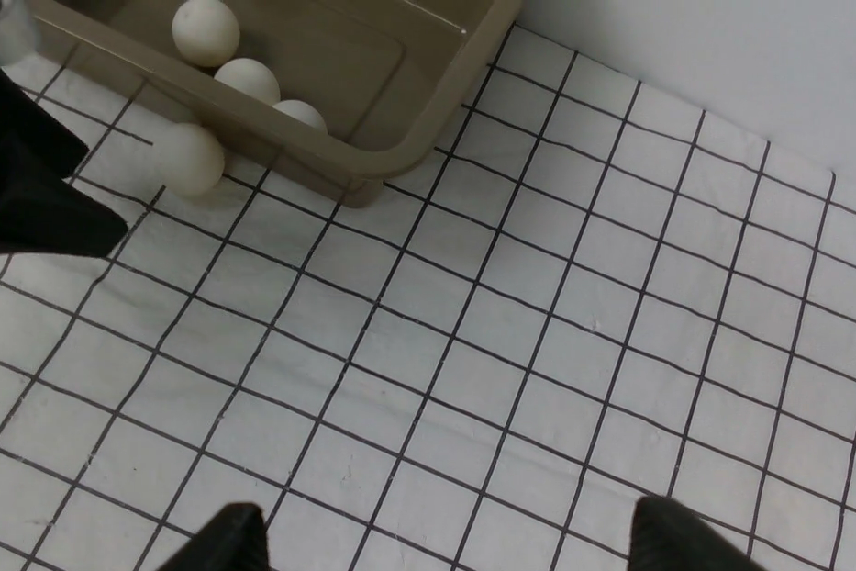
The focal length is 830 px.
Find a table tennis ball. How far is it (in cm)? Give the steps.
Location: (244, 74)
Edges: (223, 64), (279, 90)
Apparent size = √((279 - 223)² + (90 - 64)²) = 62 px
Physical size ≈ 3.5 cm
Depth = focal length · physical size / apparent size = 830 · 3.5 / 62 = 46.9 cm
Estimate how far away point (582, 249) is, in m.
0.51
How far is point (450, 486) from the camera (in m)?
0.44
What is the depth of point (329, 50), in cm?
54.2
